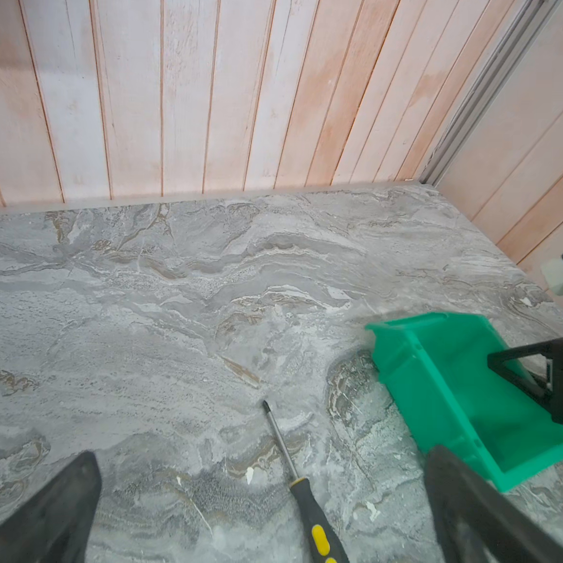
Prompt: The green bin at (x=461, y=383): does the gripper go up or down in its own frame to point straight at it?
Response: down

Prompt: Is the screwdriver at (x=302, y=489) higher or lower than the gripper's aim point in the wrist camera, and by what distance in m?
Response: 0.198 down

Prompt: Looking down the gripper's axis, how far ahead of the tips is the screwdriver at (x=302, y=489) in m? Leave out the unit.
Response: 0.119

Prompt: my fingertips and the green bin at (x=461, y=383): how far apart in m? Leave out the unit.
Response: 0.405

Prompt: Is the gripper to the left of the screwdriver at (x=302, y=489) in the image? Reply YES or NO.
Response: YES

